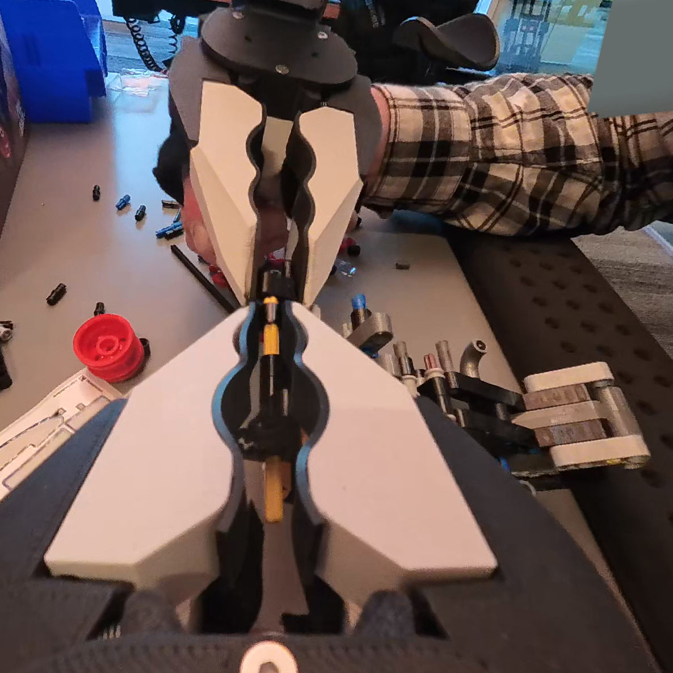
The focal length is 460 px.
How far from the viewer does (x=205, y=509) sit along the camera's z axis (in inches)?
2.67

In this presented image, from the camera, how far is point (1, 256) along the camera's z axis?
10.87 inches

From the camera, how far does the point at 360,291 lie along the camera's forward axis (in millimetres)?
329

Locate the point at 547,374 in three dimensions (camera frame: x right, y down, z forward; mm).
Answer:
(87, 17, 209)

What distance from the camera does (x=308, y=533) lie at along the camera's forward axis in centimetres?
7.2

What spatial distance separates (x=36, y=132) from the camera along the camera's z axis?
16.01 inches

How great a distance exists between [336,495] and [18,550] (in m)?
0.05

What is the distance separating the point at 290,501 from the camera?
0.20 m

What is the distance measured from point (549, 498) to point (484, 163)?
223mm

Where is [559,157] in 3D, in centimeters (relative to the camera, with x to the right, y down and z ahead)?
(14.5, -11.9, 34.1)

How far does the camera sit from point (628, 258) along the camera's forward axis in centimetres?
207.0

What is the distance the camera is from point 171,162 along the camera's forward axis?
0.20m

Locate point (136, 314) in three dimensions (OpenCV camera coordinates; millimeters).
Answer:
(-125, -13, 265)

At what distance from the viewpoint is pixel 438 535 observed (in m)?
0.07
